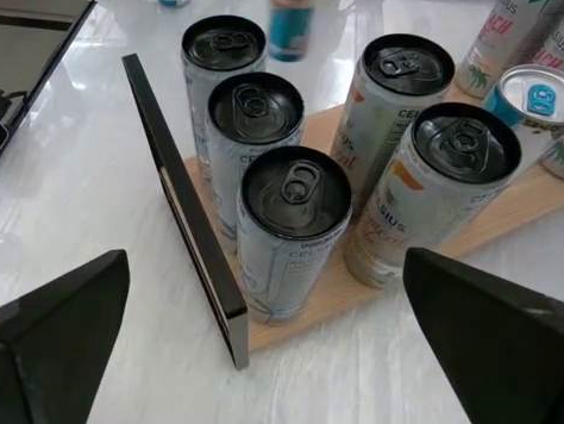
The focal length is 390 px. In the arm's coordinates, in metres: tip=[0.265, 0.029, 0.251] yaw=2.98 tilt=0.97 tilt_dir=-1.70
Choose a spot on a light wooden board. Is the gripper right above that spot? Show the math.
Light wooden board: pixel (539, 192)
Going straight down, the gripper lands at: (255, 409)
Gap right in the picture ≈ 0.273 m
Gap up in the picture ≈ 0.175 m
Picture right, in the arm's axes = (cos(yaw), sin(yaw)) = (cos(2.98), sin(2.98)) = (-0.987, 0.161)
Picture up, in the arm's axes = (-sin(yaw), cos(yaw)) = (-0.161, -0.987)
Move = gap right * picture right + gap up * picture up = 0.273 * (-0.987, 0.161) + 0.175 * (-0.161, -0.987) = (-0.298, -0.129) m
Target = tip + move = (0.265, 0.029) + (-0.298, -0.129) = (-0.033, -0.100) m
Length of the move = sqrt((-0.298)^2 + (-0.129)^2) = 0.325 m
Lined up (within 0.02 m)? 0.325 >= 0.02, so no
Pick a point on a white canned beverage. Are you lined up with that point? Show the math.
White canned beverage: pixel (455, 161)
Going straight down, the gripper lands at: (255, 409)
Gap right in the picture ≈ 0.103 m
Gap up in the picture ≈ 0.088 m
Picture right, in the arm's axes = (cos(yaw), sin(yaw)) = (cos(2.98), sin(2.98)) = (-0.987, 0.161)
Picture up, in the arm's axes = (-sin(yaw), cos(yaw)) = (-0.161, -0.987)
Move = gap right * picture right + gap up * picture up = 0.103 * (-0.987, 0.161) + 0.088 * (-0.161, -0.987) = (-0.116, -0.070) m
Target = tip + move = (0.265, 0.029) + (-0.116, -0.070) = (0.149, -0.041) m
Length of the move = sqrt((-0.116)^2 + (-0.070)^2) = 0.135 m
Lined up (within 0.02 m)? 0.135 >= 0.02, so no
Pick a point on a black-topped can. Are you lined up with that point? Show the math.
Black-topped can: pixel (223, 41)
Going straight down, the gripper lands at: (255, 409)
Gap right in the picture ≈ -0.019 m
Gap up in the picture ≈ 0.182 m
Picture right, in the arm's axes = (cos(yaw), sin(yaw)) = (cos(2.98), sin(2.98)) = (-0.987, 0.161)
Picture up, in the arm's axes = (-sin(yaw), cos(yaw)) = (-0.161, -0.987)
Move = gap right * picture right + gap up * picture up = -0.019 * (-0.987, 0.161) + 0.182 * (-0.161, -0.987) = (-0.011, -0.183) m
Target = tip + move = (0.265, 0.029) + (-0.011, -0.183) = (0.254, -0.154) m
Length of the move = sqrt((-0.011)^2 + (-0.183)^2) = 0.183 m
Lined up (within 0.02 m)? 0.183 >= 0.02, so no
